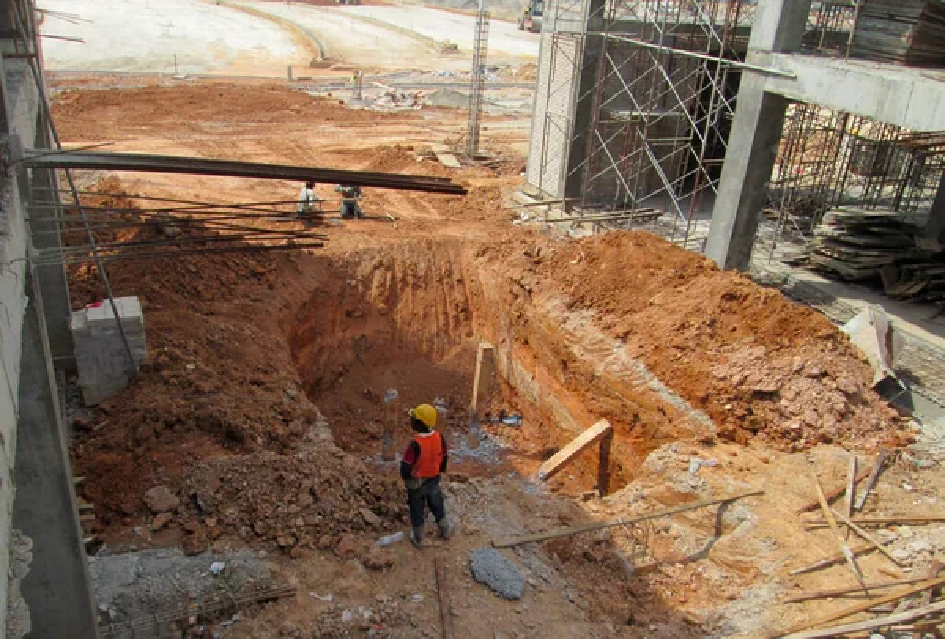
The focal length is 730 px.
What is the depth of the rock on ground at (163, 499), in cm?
717.6
